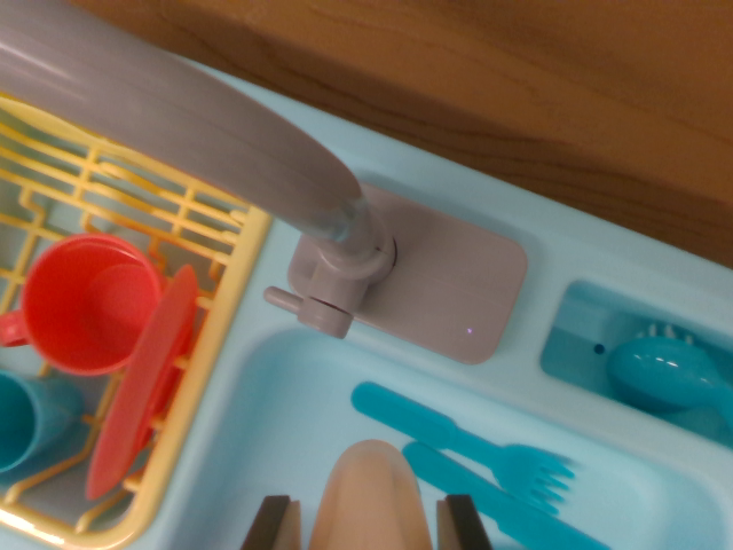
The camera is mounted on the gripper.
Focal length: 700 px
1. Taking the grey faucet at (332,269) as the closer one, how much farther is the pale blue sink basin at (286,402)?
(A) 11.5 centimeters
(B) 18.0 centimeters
(A)
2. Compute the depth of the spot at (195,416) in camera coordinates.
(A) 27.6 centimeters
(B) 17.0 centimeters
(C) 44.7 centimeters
(A)
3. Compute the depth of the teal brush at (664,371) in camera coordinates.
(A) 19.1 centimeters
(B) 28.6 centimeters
(B)
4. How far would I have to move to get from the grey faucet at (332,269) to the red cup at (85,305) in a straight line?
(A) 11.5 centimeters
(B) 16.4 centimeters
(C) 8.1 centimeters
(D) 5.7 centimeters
(B)
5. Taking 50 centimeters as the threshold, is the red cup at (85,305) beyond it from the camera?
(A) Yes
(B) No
(B)
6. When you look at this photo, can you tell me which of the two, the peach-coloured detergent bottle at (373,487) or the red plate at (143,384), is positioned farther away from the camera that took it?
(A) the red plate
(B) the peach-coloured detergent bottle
(A)
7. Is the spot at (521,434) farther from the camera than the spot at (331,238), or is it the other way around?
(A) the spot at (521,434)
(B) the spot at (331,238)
(A)
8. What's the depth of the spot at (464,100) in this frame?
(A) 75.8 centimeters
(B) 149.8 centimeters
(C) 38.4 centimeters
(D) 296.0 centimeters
(C)
